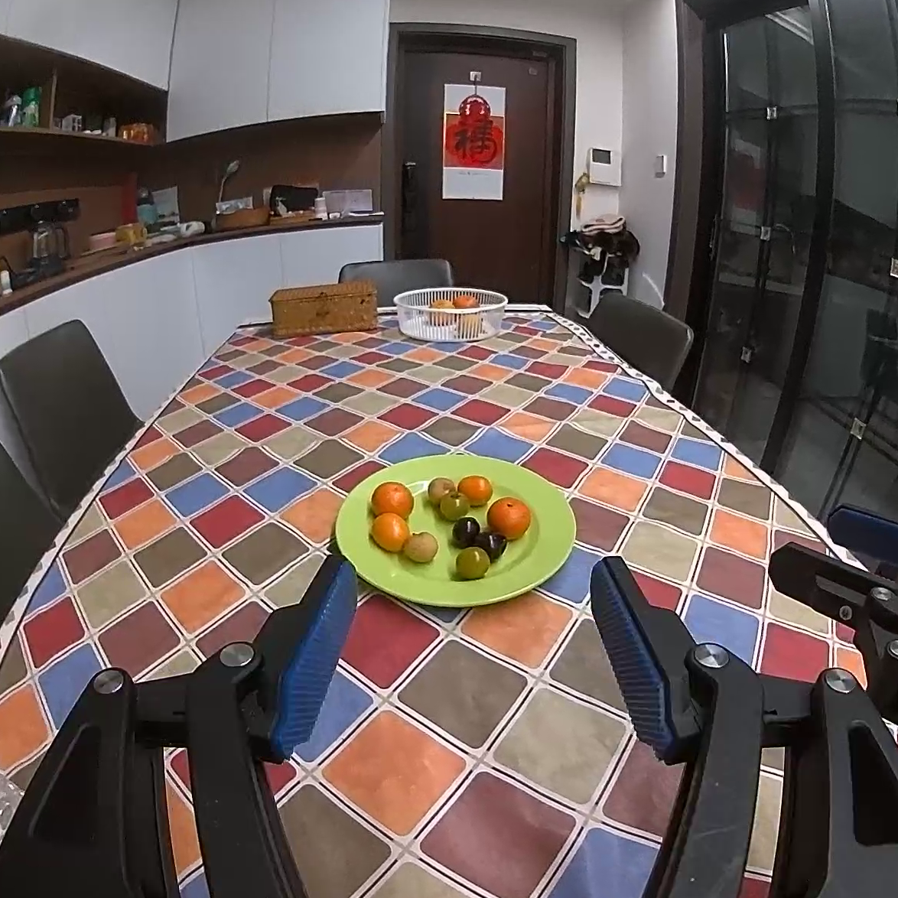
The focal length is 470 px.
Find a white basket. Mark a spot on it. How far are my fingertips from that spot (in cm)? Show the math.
Where the fingertips would meet: pixel (472, 566), depth ~ 13.1 cm
White basket: pixel (425, 323), depth ~ 96.4 cm
Ahead = object depth - fingertip depth = 96.4 - 13.1 = 83.3 cm
Right of the fingertips ~ -10.1 cm
Down from the fingertips ~ -28.9 cm
Straight-line distance = sqrt(ahead**2 + right**2 + down**2) = sqrt(83.3**2 + (-10.1)**2 + (-28.9)**2) = 88.7 cm
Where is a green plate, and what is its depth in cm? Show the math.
Location: (544, 547)
Opposite edges: (336, 539), (574, 521)
Apparent span = sqrt((574 - 336)**2 + (539 - 521)**2) = 239 px
True span ~ 21.7 cm
Depth = focal length * true span / apparent span = 470 * 21.7 / 239 = 42.7 cm
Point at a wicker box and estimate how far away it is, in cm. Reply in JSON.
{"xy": [319, 309], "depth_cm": 101.9}
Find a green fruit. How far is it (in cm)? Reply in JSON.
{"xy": [472, 561], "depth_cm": 36.9}
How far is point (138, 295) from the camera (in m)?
1.265
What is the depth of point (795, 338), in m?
1.303
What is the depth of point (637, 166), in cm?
199.0
